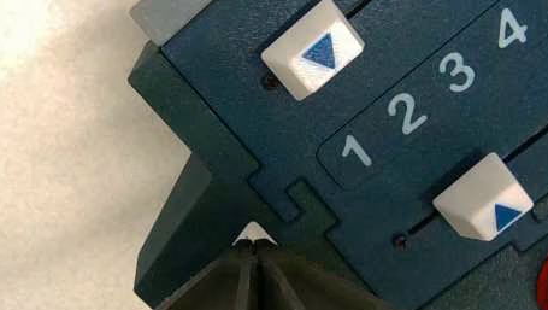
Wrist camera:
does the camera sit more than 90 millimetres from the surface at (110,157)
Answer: yep
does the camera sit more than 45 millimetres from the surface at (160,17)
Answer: yep
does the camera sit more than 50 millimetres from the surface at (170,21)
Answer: yep
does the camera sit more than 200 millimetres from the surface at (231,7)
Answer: nope
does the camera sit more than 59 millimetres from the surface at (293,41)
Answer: yep
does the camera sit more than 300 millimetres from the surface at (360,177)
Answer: nope
